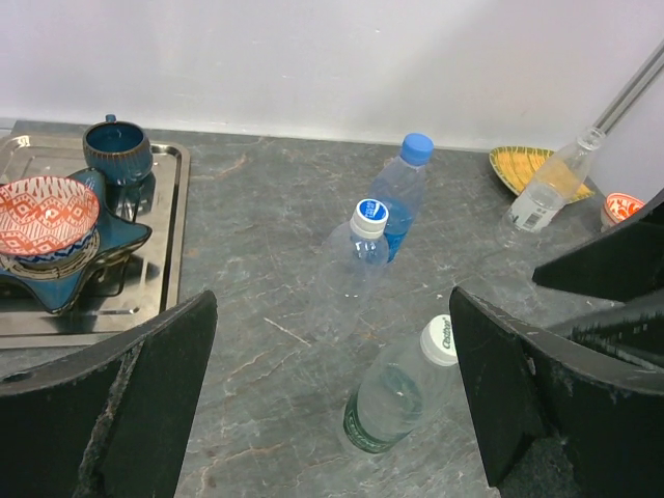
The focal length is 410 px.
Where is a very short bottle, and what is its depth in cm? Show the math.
Position in the image: (405, 389)
Edge pixels: (380, 352), (428, 421)
Size in pixels = √((428 - 380)² + (421 - 352)²) = 84 px
Real size ≈ 6.7 cm
Distance = focal length · real size / size in pixels = 410 · 6.7 / 84 = 32.7 cm
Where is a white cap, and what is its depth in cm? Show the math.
Position in the image: (437, 339)
Edge pixels: (433, 319), (441, 365)
Size in pixels = √((441 - 433)² + (365 - 319)²) = 47 px
Real size ≈ 3.1 cm
Distance = focal length · real size / size in pixels = 410 · 3.1 / 47 = 27.0 cm
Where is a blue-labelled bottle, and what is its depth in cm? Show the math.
Position in the image: (397, 186)
Edge pixels: (374, 182), (420, 205)
Size in pixels = √((420 - 374)² + (205 - 182)²) = 51 px
Real size ≈ 6.1 cm
Distance = focal length · real size / size in pixels = 410 · 6.1 / 51 = 49.0 cm
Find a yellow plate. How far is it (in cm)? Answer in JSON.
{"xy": [515, 165], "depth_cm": 83.9}
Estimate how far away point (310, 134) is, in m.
0.77
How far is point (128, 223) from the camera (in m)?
0.50
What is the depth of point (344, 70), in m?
0.69
